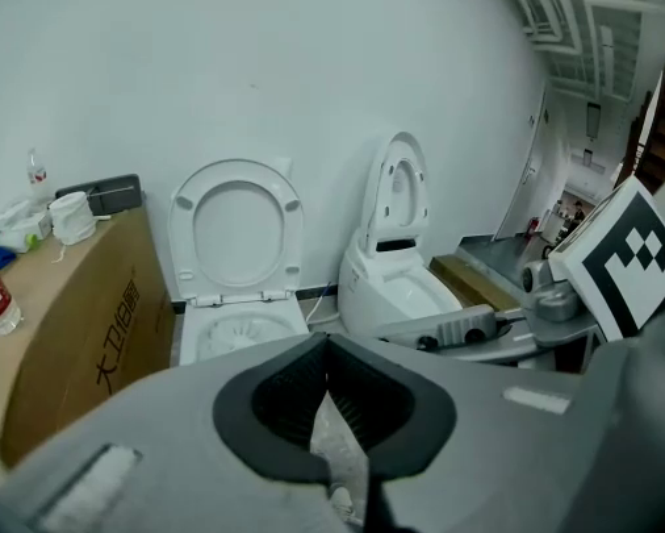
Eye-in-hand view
1. Depth of the toilet @ (239,325) from the viewer (centimeters)?
60.3 cm
2. Range to the surface at (259,212) (centimeters)?
47.6 cm
3. Can you tell if the surface at (371,290) is more than 50 cm away from the camera?
yes
